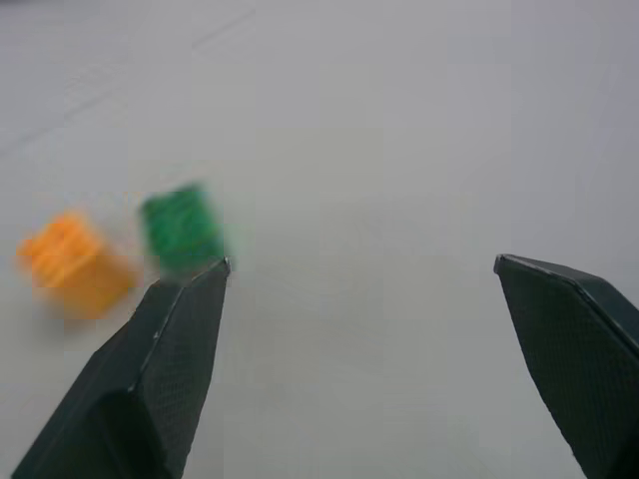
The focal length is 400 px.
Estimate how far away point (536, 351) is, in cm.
8.3
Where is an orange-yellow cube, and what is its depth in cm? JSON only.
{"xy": [70, 261], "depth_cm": 17.3}
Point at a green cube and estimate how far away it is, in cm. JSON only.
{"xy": [185, 239], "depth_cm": 17.2}
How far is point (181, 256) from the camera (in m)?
0.17
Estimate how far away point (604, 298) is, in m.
0.07
